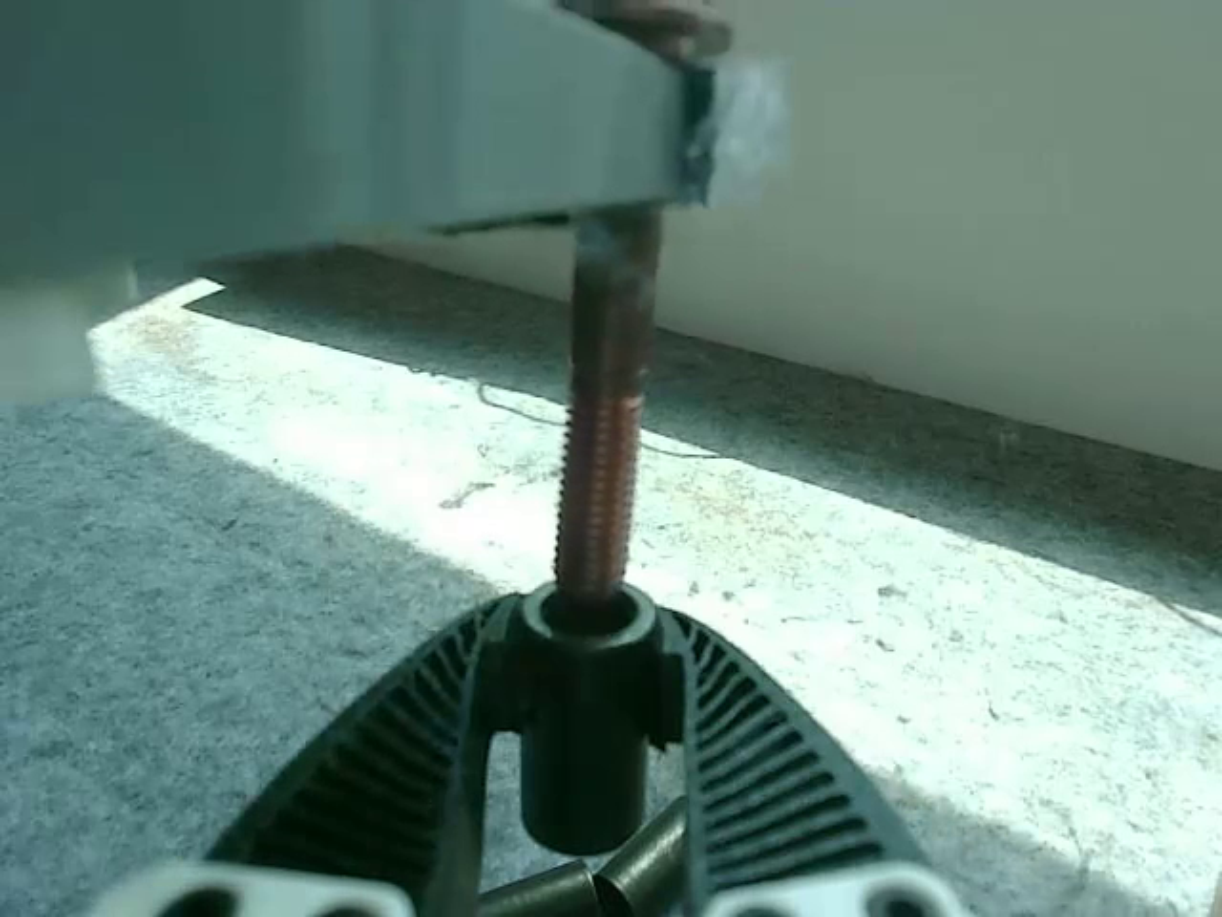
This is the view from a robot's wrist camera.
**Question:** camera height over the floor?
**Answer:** 8.5in

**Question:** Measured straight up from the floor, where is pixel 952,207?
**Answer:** 4.0in

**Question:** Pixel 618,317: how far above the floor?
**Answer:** 7.0in

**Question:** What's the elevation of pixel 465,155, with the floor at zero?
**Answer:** 8.0in

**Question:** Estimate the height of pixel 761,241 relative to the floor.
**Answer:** 2.6in

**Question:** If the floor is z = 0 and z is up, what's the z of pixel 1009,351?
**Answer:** 1.4in

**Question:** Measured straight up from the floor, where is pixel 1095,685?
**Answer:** 0.0in

